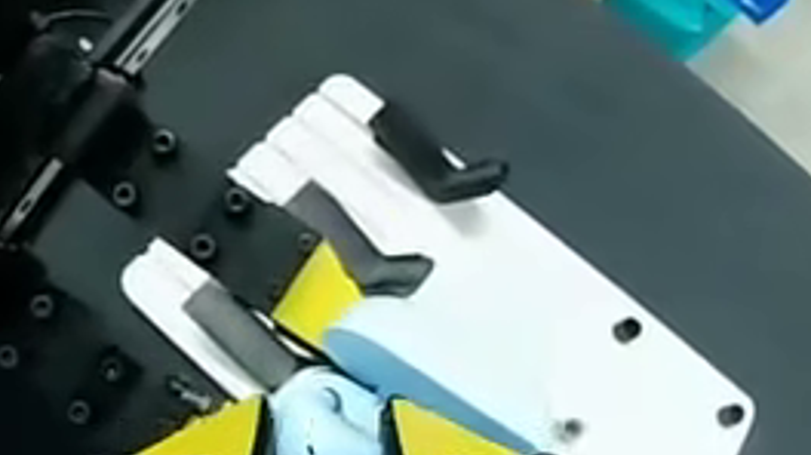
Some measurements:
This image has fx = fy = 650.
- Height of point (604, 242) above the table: 0.00 m
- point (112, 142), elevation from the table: 0.16 m
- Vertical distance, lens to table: 0.29 m
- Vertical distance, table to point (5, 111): 0.17 m
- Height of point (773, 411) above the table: 0.00 m
